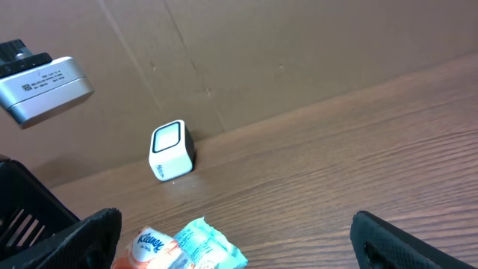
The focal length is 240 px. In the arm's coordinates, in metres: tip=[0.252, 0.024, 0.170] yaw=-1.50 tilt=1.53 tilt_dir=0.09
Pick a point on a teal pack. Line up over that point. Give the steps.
Teal pack: at (214, 254)
Spot straight below the gripper: below the image
Error right in the image ~ -0.050 m
Error up in the image ~ 0.055 m
Image right, in the arm's axes = (cos(yaw), sin(yaw)) = (cos(-1.50), sin(-1.50)) = (0.071, -0.997)
Image up, in the arm's axes = (-sin(yaw), cos(yaw)) = (0.997, 0.071)
Move = error right * image right + error up * image up = -0.050 * (0.071, -0.997) + 0.055 * (0.997, 0.071) = (0.051, 0.054) m
New position = tip + move = (0.252, 0.024) + (0.051, 0.054) = (0.303, 0.078) m
Distance to move = sqrt(0.051**2 + 0.054**2) = 0.074 m
Already lined up (within 0.02 m)? 0.074 >= 0.02, so no
